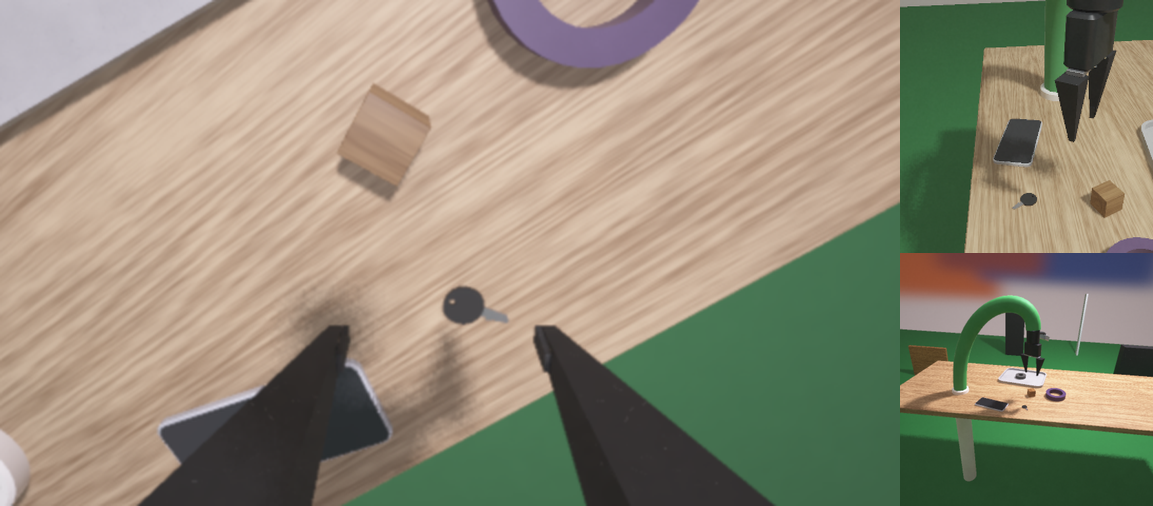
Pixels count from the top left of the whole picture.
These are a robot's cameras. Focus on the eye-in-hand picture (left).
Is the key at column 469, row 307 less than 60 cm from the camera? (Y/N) Y
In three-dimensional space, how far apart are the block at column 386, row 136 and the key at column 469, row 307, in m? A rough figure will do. 0.13
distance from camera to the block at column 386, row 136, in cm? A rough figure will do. 27
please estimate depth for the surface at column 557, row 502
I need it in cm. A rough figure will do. 143
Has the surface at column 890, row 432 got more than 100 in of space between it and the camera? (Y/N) N
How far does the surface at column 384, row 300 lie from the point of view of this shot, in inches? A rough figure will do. 14
